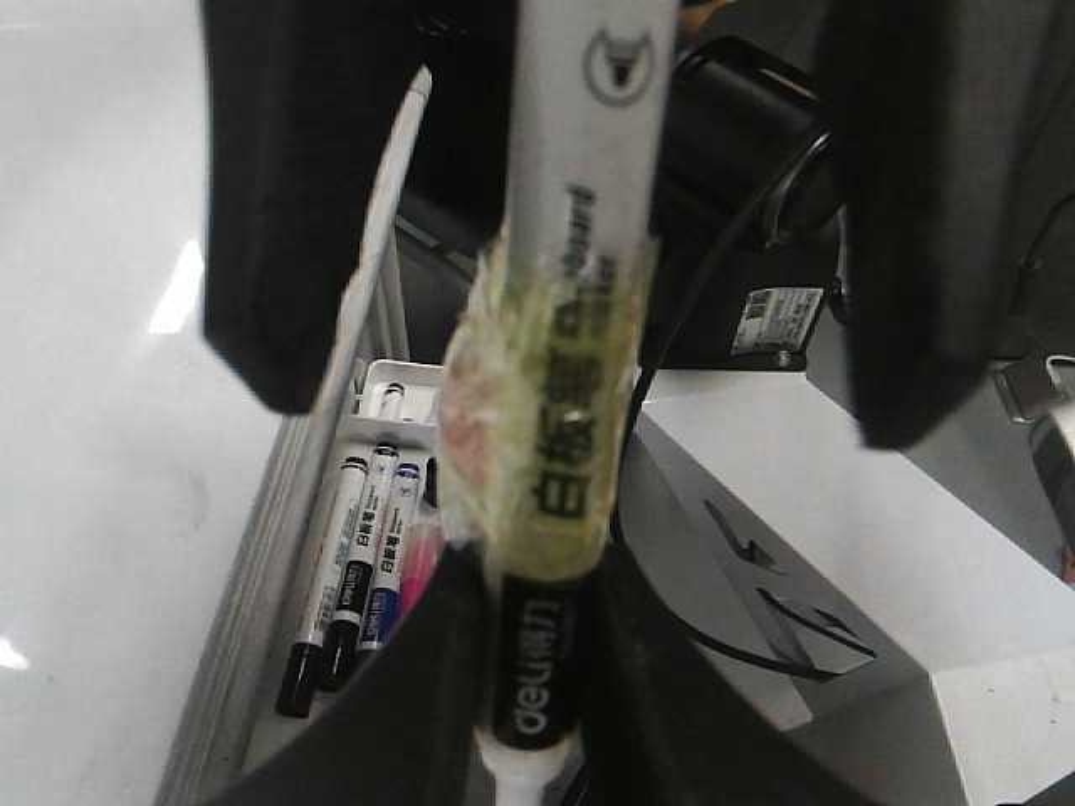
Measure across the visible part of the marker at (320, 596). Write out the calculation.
Actual span: about 14.0 cm
Opposite edges: (290, 716), (356, 458)
Apparent span = sqrt((356 - 290)^2 + (716 - 458)^2) = 266 px
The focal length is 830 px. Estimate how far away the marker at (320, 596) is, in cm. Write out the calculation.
Depth = focal length * actual span / apparent span = 830 * 14.0 / 266 = 43.7 cm
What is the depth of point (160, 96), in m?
0.328
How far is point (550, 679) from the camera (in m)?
0.097
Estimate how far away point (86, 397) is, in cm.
25.1
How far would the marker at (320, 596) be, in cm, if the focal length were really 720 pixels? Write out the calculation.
Depth = focal length * actual span / apparent span = 720 * 14.0 / 266 = 37.9 cm
